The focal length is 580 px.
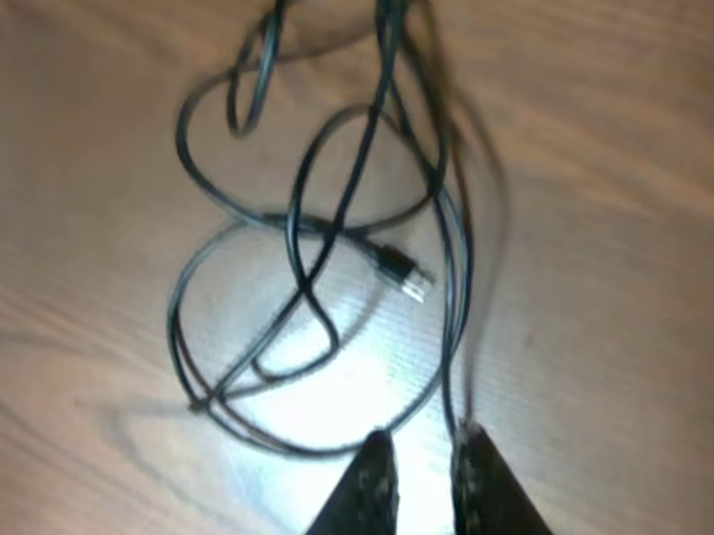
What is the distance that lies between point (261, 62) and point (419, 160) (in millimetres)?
98

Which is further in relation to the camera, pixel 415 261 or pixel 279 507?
pixel 279 507

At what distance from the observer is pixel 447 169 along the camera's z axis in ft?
0.963

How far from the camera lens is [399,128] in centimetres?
29.7

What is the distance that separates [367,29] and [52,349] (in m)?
0.273

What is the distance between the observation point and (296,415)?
33.8 centimetres

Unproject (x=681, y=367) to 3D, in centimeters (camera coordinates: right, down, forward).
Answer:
(16.5, 5.1, 27.7)

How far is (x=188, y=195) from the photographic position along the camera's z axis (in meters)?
0.334

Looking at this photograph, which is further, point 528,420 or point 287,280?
point 287,280

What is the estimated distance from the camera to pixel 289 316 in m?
0.328

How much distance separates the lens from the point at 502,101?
0.282 metres

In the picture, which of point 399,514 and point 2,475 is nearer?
point 399,514

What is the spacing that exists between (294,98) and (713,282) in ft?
0.763

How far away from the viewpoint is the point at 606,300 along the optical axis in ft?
0.925

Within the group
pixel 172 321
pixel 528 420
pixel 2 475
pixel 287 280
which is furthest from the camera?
pixel 2 475

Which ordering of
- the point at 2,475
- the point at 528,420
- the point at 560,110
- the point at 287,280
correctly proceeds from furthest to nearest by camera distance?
the point at 2,475, the point at 287,280, the point at 528,420, the point at 560,110

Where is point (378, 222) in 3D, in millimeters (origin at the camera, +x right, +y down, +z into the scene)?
(12, -24, 308)

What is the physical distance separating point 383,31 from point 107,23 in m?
0.157

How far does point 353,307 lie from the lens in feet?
1.045

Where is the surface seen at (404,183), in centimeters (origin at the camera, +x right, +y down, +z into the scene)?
(2.6, -4.4, 30.1)

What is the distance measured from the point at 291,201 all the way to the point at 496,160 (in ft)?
0.367

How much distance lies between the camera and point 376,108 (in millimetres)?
299

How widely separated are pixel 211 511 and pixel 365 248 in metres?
0.194
